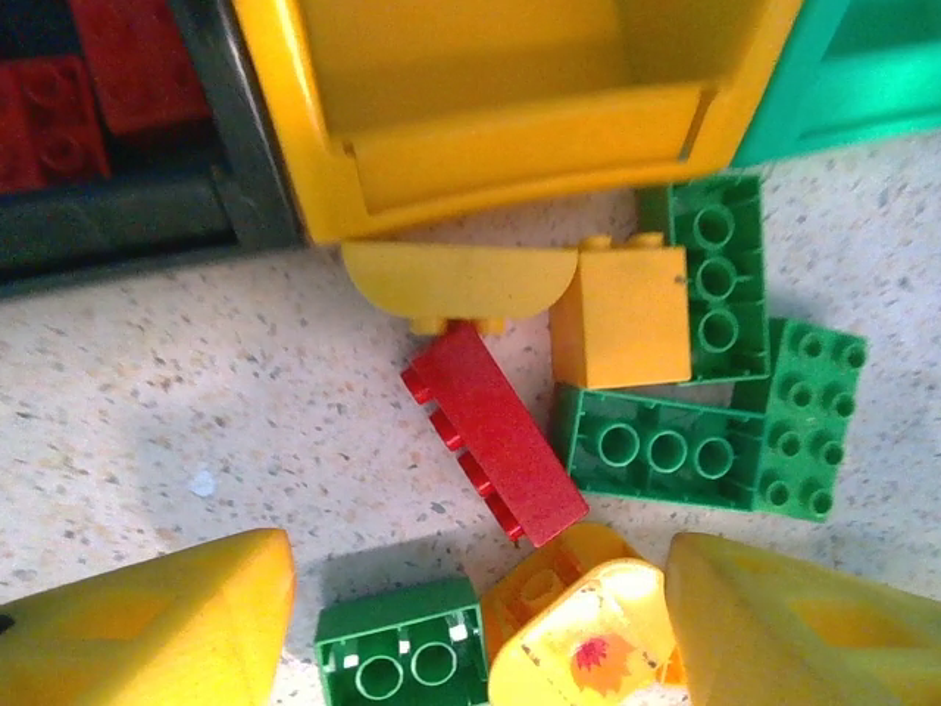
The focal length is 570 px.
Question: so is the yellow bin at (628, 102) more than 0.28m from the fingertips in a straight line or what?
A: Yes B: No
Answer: B: No

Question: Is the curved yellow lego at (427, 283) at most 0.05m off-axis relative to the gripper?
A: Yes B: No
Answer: A: Yes

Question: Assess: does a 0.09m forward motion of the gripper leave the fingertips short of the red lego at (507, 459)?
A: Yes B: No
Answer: B: No

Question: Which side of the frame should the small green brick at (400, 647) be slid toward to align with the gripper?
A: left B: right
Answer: B: right

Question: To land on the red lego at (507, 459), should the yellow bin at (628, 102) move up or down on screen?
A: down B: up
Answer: A: down

